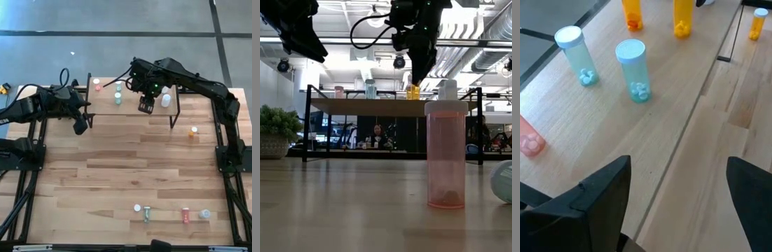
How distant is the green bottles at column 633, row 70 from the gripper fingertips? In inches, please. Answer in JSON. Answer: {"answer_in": 4.9}
